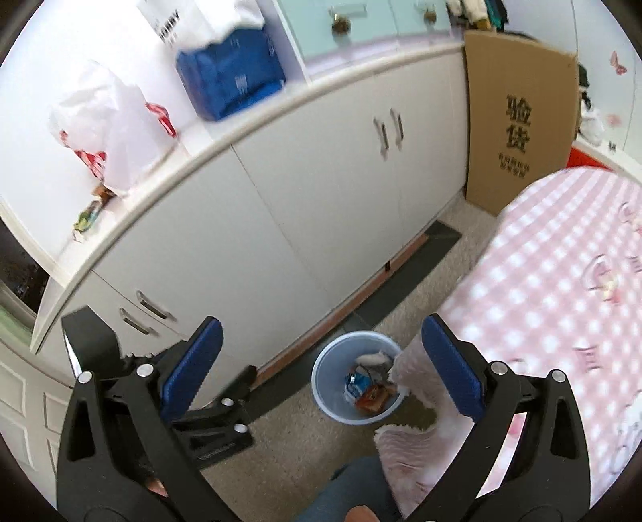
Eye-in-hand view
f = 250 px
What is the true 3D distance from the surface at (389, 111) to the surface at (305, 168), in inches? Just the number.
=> 11.4
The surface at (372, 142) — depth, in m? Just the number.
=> 0.595
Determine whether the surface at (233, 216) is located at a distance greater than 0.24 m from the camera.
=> yes
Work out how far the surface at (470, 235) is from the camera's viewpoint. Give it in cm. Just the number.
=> 97.1
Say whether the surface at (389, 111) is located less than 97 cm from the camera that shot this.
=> yes
